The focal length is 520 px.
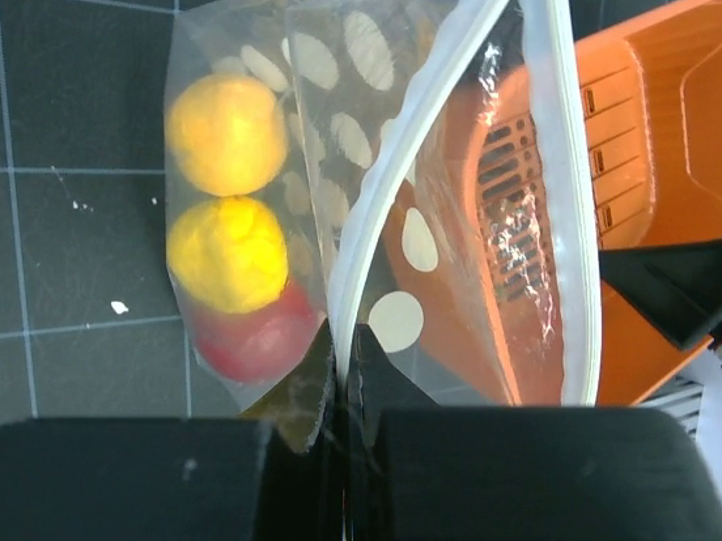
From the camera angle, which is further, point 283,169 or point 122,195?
point 122,195

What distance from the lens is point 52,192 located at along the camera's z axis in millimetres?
333

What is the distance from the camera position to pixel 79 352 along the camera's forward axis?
14.14 inches

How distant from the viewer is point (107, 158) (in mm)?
344

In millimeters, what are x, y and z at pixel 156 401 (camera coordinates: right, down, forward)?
(-157, 101, 392)

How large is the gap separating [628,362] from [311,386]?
1.330 ft

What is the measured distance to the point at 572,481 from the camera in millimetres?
32

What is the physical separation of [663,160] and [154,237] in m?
0.51

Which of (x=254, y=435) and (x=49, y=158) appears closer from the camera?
(x=254, y=435)

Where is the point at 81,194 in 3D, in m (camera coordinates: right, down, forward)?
(-0.188, -0.051, 0.341)

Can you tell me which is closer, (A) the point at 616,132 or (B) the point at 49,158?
(B) the point at 49,158

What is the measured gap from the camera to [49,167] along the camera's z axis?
330 mm

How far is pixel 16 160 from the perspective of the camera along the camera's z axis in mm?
320

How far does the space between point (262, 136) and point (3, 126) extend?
0.22 metres

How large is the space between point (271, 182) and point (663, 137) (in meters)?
0.49

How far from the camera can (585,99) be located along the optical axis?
0.50 metres

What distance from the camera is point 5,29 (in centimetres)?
30.5

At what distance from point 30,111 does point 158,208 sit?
9.7 cm

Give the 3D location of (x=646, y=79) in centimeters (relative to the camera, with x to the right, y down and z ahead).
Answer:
(29.7, -19.9, 53.0)

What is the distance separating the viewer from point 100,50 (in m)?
0.33

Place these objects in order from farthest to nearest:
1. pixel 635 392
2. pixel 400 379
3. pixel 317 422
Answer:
pixel 635 392 > pixel 400 379 > pixel 317 422

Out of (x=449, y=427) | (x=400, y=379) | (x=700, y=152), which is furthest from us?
(x=700, y=152)

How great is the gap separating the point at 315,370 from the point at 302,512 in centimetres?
5.0
